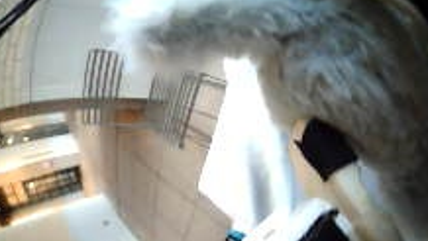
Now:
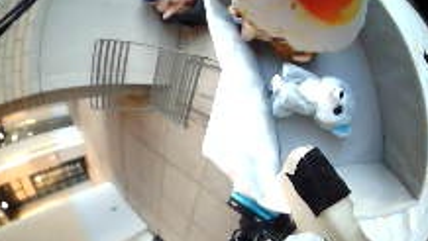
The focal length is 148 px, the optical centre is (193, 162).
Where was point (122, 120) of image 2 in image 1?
[117, 135]
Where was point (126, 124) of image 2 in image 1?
[121, 139]
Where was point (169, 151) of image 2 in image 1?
[164, 168]
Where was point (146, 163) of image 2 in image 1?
[140, 179]
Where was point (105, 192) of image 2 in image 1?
[97, 205]
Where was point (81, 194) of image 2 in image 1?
[73, 205]
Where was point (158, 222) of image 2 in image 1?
[150, 239]
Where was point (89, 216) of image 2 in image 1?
[80, 229]
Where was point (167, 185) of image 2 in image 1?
[161, 202]
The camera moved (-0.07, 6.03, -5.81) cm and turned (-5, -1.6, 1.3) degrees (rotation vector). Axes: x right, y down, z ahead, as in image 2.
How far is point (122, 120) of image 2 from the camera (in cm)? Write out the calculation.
Same point in image 1: (117, 135)
Lens distortion: too large to triangulate
Depth by eye ≈ 243.0 cm
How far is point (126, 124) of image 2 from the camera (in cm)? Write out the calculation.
Same point in image 1: (121, 139)
Lens distortion: too large to triangulate
Depth by eye ≈ 237.4 cm
